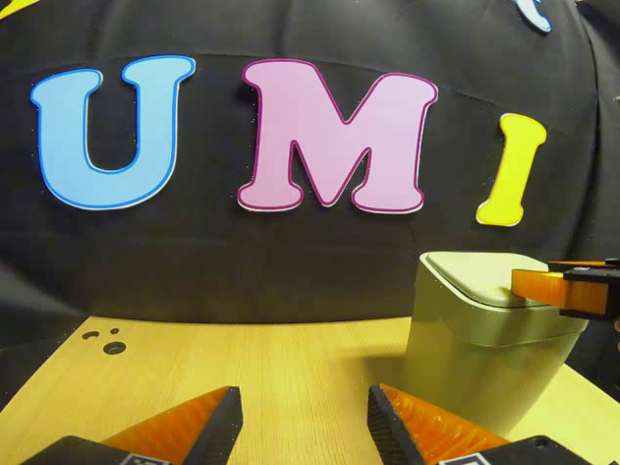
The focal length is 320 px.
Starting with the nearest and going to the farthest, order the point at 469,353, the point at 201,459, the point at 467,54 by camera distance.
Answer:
the point at 201,459 → the point at 469,353 → the point at 467,54

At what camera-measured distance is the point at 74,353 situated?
49.4cm

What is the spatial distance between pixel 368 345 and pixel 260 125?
20.80 inches

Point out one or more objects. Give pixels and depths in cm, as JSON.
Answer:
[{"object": "wooden table", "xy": [258, 379], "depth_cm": 49.7}, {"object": "pale green desktop bin", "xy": [488, 350], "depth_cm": 25.0}]

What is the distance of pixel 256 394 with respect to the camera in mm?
458

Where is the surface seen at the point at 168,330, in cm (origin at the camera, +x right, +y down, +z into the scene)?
(-32.6, 25.4, 63.9)

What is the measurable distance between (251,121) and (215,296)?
39.5 cm

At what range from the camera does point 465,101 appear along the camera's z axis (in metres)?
0.528

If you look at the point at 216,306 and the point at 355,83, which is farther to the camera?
the point at 216,306

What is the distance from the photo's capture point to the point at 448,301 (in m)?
0.301

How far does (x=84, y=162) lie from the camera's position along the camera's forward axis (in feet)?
1.475

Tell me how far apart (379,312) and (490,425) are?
0.410m

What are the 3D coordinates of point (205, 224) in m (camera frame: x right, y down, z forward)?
(-0.188, -0.018, 0.546)

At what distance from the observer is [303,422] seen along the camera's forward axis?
39.7 cm

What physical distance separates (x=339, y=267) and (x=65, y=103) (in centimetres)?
65.6

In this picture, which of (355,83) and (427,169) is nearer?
(355,83)

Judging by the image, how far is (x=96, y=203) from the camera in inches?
19.02

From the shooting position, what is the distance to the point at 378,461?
1.022 ft
